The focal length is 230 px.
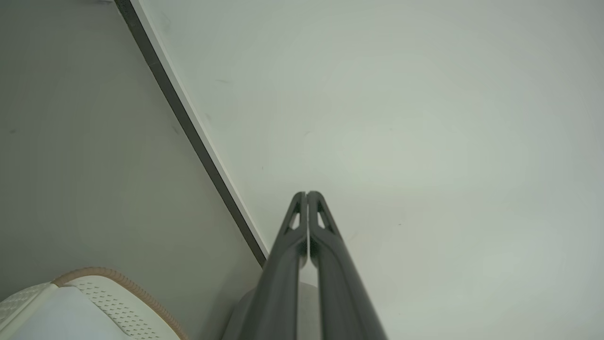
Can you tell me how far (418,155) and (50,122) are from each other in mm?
840

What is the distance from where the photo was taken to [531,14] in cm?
46.7

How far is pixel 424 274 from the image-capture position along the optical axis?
891 mm

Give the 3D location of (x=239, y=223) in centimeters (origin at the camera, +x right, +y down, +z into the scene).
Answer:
(-24.3, 16.0, 87.2)

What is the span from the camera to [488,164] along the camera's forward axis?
0.647 m

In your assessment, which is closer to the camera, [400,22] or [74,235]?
[74,235]

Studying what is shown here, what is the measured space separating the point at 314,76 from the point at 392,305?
39.43 inches

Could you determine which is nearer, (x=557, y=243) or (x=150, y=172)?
(x=150, y=172)

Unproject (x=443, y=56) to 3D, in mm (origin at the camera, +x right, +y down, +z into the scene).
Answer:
(335, -299, 534)

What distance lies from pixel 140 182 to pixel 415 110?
0.718 meters

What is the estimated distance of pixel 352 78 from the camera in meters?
0.582

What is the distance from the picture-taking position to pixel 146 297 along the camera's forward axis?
34.9cm

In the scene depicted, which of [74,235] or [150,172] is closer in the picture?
[74,235]

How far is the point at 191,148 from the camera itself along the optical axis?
0.728 metres

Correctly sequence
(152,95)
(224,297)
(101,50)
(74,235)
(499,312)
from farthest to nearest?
(499,312) > (224,297) > (152,95) > (101,50) > (74,235)

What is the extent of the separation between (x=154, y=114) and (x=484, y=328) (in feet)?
5.151

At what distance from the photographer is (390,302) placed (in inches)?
39.51

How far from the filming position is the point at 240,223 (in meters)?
0.870

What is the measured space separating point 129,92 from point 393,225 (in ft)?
2.859

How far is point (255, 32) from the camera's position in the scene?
21.85 inches

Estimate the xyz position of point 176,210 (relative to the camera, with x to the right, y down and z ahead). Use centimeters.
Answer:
(-34.8, 8.2, 62.6)

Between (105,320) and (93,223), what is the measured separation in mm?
183

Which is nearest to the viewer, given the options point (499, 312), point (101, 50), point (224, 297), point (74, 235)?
point (74, 235)
